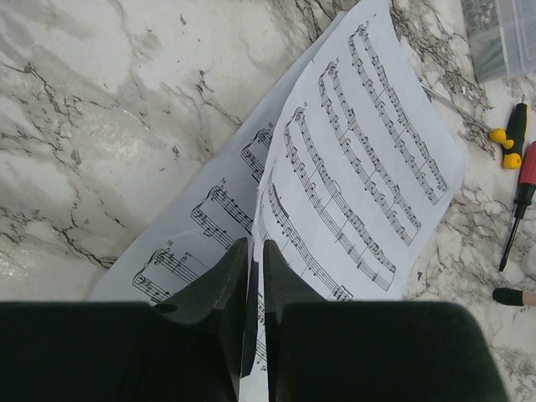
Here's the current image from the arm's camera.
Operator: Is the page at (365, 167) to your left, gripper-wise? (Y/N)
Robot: N
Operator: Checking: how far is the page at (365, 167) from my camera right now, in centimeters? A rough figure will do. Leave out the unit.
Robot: 28
